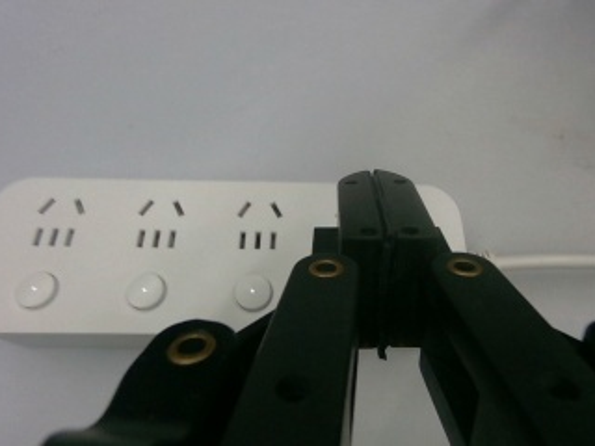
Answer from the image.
Which side edge of the image is the power strip not close to, left or right?
(1) left
(2) right
(2)
Putting the round white button near (253, 287) and the power strip in a lunchbox without changing their sideways order in the image, on which side does the power strip end up: right or left?
(1) right
(2) left
(2)
